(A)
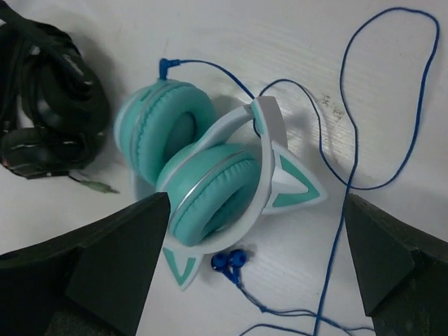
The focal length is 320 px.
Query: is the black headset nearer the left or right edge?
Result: Left.
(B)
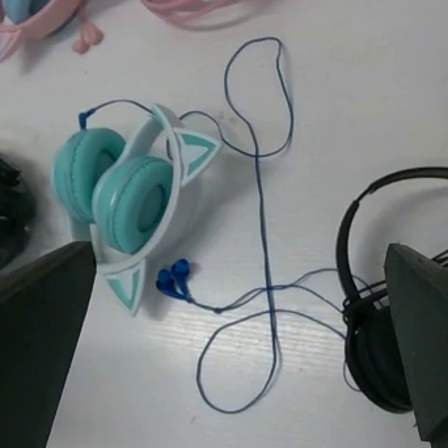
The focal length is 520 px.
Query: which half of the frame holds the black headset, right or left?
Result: Right.
